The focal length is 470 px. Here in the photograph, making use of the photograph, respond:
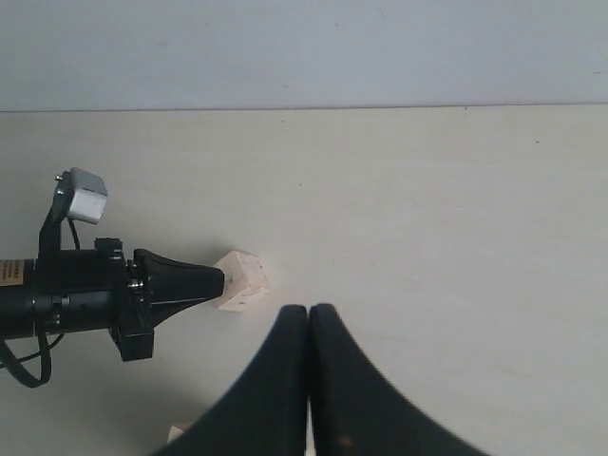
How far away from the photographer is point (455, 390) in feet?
1.13

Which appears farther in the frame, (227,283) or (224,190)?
(224,190)

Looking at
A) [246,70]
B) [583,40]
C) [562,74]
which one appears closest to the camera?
[583,40]

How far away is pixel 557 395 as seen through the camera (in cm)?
31.3

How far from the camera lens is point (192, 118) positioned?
55.8cm

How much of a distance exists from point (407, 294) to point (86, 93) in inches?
18.36

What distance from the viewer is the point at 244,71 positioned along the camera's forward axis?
1.418 feet

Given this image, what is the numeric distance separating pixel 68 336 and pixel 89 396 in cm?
8.1

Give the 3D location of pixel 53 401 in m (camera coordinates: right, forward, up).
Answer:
(-0.286, 0.543, -0.220)

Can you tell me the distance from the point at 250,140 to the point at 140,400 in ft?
0.96

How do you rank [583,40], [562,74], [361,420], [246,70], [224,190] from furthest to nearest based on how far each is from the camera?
[224,190], [246,70], [562,74], [583,40], [361,420]

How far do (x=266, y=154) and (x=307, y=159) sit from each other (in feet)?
0.17

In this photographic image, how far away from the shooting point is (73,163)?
64.6 centimetres

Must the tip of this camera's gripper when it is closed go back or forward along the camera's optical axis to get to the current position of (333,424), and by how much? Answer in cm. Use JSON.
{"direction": "back", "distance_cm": 5.2}

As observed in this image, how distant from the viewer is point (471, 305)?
35.3 cm

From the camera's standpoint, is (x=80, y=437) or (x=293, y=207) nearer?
(x=293, y=207)

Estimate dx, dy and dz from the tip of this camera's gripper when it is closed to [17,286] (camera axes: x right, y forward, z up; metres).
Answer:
(-0.180, 0.175, -0.014)

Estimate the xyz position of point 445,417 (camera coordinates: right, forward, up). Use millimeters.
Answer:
(103, 342, -151)

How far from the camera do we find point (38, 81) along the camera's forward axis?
23.21 inches

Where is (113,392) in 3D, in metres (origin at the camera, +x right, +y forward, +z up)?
(-0.201, 0.503, -0.195)

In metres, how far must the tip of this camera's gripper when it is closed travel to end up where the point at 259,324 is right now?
0.33

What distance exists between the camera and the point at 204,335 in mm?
465

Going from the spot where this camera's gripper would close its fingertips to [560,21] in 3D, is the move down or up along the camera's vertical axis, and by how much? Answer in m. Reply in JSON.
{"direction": "up", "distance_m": 0.144}

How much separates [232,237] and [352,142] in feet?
0.51

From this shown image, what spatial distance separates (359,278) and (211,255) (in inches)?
6.63

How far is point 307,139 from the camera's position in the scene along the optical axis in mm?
469

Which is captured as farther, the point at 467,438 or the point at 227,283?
the point at 227,283
